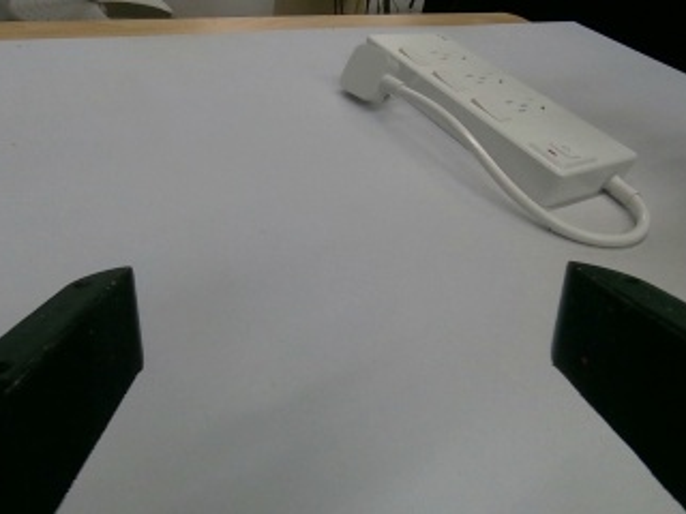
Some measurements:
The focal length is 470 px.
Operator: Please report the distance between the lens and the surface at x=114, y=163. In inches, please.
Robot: roughly 9.8 in
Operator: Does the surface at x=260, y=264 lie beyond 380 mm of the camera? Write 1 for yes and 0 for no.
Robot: 0
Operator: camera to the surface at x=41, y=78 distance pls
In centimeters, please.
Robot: roughly 29.7 cm
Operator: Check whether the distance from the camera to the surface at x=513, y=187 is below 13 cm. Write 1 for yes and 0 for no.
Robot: 0
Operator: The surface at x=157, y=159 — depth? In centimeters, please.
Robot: roughly 26.1 cm
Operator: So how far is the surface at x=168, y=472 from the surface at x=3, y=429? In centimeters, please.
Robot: roughly 10.4 cm
